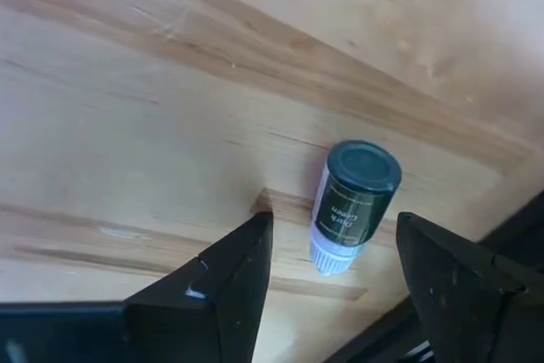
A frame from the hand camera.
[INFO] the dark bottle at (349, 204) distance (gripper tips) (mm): 29
